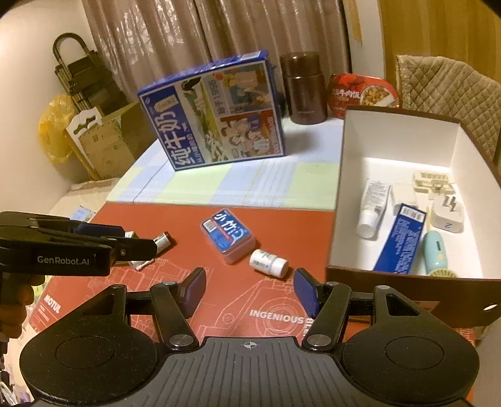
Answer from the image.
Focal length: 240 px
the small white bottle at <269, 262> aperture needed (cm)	2.8
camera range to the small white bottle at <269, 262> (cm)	29.6
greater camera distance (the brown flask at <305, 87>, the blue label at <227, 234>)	brown flask
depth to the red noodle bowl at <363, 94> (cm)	48.5
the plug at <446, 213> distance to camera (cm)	26.2
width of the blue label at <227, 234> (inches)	2.0
